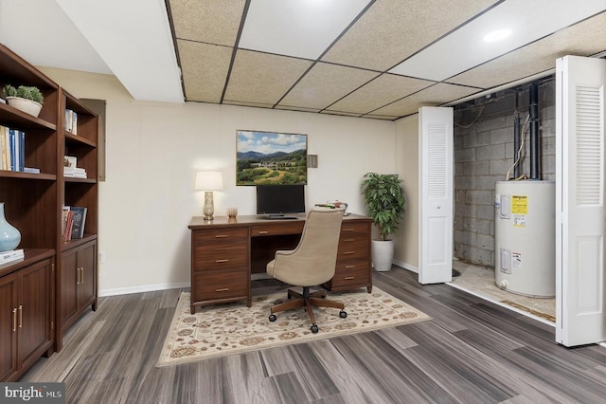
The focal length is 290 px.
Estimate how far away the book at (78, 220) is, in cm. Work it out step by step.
Opposite edges: (78, 206), (79, 238)
Real size ≈ 30.3 cm
Size in pixels = √((79 - 78)² + (238 - 206)²) = 32 px
Distance = focal length × real size / size in pixels = 290 × 30.3 / 32 = 274.6 cm
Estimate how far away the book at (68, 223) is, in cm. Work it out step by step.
Opposite edges: (69, 210), (65, 241)
Real size ≈ 28.1 cm
Size in pixels = √((69 - 65)² + (241 - 210)²) = 31 px
Distance = focal length × real size / size in pixels = 290 × 28.1 / 31 = 262.9 cm
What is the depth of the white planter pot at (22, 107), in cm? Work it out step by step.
Opposite edges: (7, 97), (40, 112)
Real size ≈ 23.3 cm
Size in pixels = √((40 - 7)² + (112 - 97)²) = 36 px
Distance = focal length × real size / size in pixels = 290 × 23.3 / 36 = 187.7 cm
